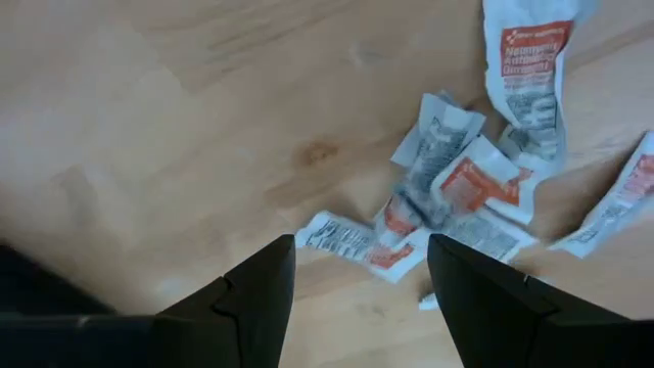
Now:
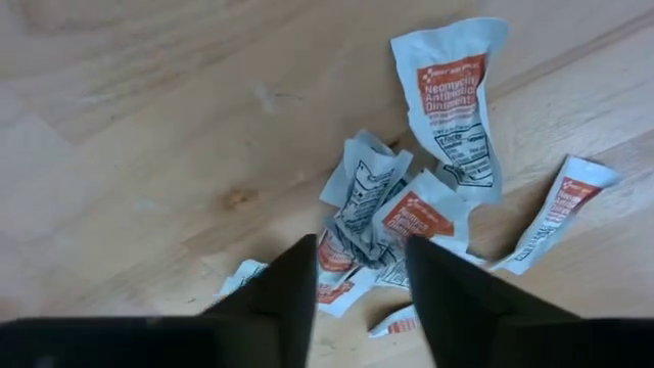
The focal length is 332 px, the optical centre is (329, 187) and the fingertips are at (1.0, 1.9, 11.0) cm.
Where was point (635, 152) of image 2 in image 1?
out of view
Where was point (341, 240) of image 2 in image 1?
[405, 201]
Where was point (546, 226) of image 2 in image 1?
[617, 204]
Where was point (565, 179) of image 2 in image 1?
[643, 156]
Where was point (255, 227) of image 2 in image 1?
[331, 183]
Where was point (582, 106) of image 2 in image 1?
out of view
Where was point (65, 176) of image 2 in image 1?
[178, 123]
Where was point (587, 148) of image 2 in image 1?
out of view
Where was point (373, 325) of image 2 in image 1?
[424, 296]
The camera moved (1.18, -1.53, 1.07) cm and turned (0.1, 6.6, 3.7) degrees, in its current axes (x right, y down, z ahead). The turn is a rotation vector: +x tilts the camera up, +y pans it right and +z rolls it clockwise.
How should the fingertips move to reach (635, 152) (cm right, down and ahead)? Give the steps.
Same point in image 1: out of view, so can't triangulate
Estimated depth ~ 12.1 cm
Right of the camera = (x - centre x) * depth / focal length = (635 - 329) * 12.1 / 332 = 11.2 cm
Down from the camera = (y - centre y) * depth / focal length = (152 - 187) * 12.1 / 332 = -1.3 cm
Offset = (right, down, depth) - fingertips = (11.2, -1.3, 12.1) - (1.0, 1.9, 11.0) = (10.2, -3.2, 1.1) cm
Between the fingers? no
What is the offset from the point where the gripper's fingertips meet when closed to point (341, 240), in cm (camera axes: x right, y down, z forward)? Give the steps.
Same point in image 1: (405, 201)
Lens distortion: small
Corrected for the turn = (405, 201) rotated by (-0.1, -6.6, -3.7) degrees = (366, 198)
Shift in y = 198 - 240 = -42 px
Pixels from centre = 198 - 187 = 11 px
Depth = (focal length * move down - pixels from centre * move ahead) / shift = (332 * (-1.53) - 11 * 1.07) / (-42) = (-507.96 - 11.77) / (-42) = -519.73 / (-42) = 12.4 cm
Right of the camera = (x - centre x) * depth / focal length = (341 - 329) * 12.4 / 332 = 0.4 cm
Down from the camera = (y - centre y) * depth / focal length = (240 - 187) * 12.4 / 332 = 2.0 cm
Offset = (right, down, depth) - fingertips = (0.4, 2.0, 12.4) - (1.0, 1.9, 11.0) = (-0.6, 0.1, 1.4) cm
Between the fingers? maybe
